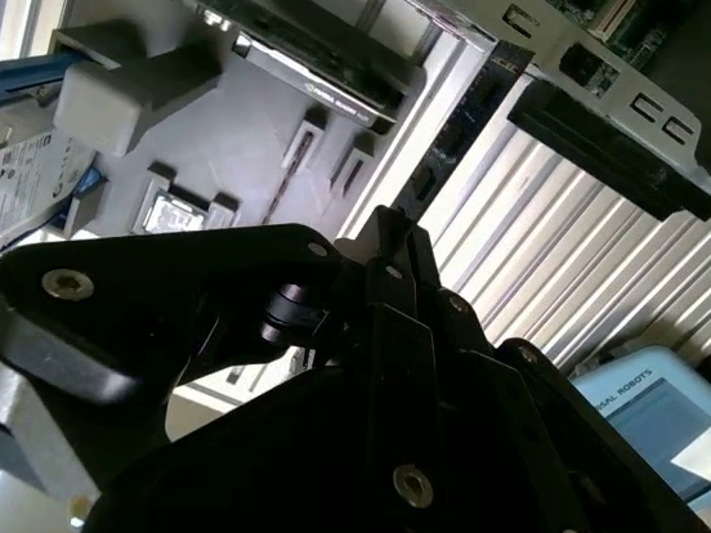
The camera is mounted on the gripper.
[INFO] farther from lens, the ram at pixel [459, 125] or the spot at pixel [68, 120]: spot at pixel [68, 120]
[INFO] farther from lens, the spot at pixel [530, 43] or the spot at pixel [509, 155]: spot at pixel [509, 155]
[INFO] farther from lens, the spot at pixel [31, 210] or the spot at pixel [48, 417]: spot at pixel [31, 210]
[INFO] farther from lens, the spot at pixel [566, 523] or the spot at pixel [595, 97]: spot at pixel [595, 97]
